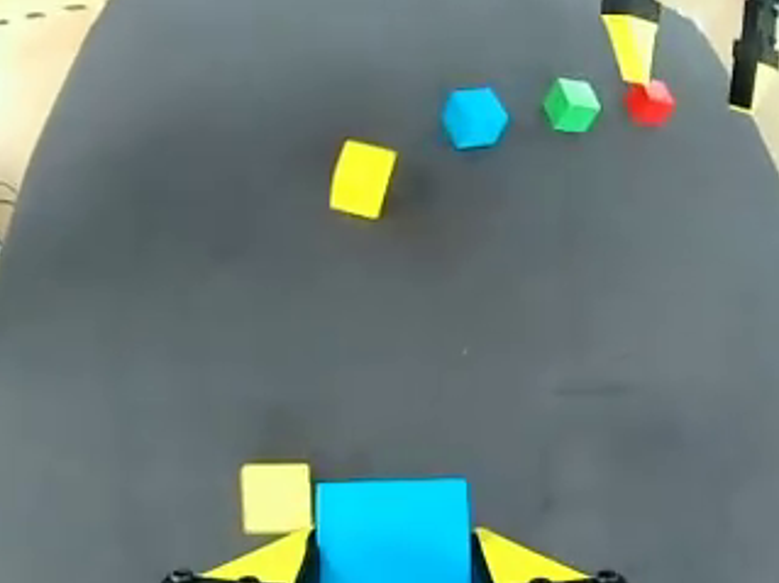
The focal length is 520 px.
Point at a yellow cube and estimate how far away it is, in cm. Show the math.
Position in the image: (362, 171)
Edge pixels: (351, 214), (370, 145)
Apparent span = √((370 - 351)² + (214 - 145)²) = 72 px
Real span ≈ 4.2 cm
Depth = focal length × real span / apparent span = 520 × 4.2 / 72 = 30.3 cm
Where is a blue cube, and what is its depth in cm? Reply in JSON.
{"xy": [477, 120], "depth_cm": 31.5}
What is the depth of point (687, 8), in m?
2.039
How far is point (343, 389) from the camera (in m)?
0.268
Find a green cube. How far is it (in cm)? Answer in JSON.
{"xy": [570, 103], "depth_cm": 34.0}
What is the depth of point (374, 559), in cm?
9.3
